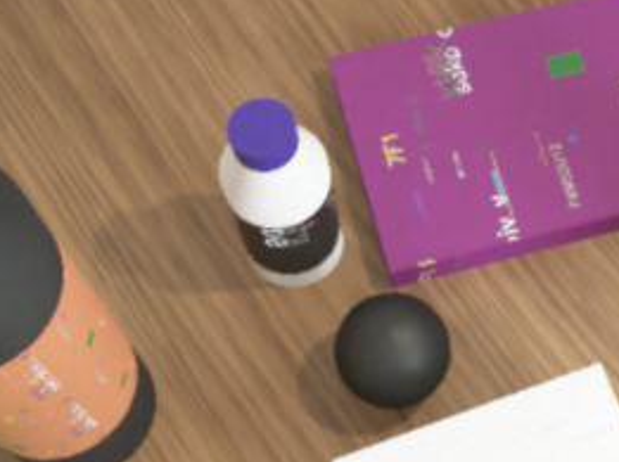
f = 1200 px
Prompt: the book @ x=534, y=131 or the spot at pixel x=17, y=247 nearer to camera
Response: The spot at pixel x=17, y=247

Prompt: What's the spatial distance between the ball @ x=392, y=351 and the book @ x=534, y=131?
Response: Approximately 15.7 cm

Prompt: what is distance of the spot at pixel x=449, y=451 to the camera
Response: Approximately 50.5 cm

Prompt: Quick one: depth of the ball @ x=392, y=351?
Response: Approximately 54.8 cm

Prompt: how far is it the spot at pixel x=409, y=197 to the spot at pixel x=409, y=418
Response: Approximately 11.4 cm

